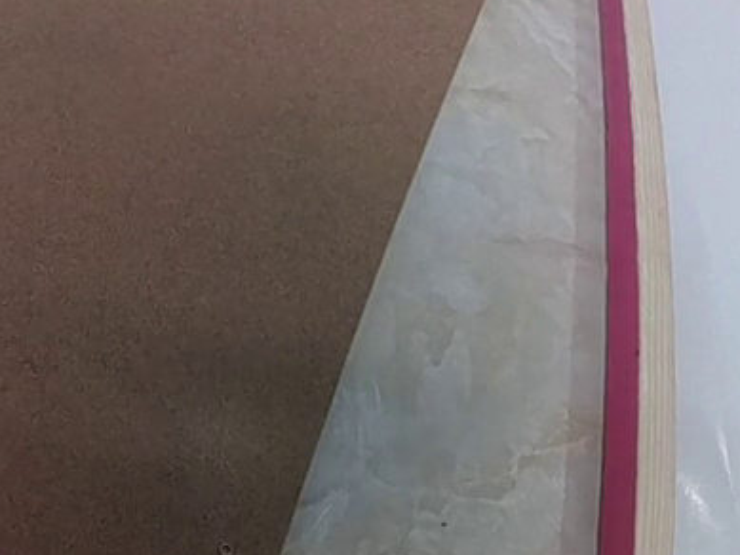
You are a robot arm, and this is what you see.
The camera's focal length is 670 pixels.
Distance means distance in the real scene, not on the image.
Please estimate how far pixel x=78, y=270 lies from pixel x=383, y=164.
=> roughly 100 mm
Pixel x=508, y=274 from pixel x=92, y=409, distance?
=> roughly 133 mm
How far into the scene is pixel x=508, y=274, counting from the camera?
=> roughly 215 mm
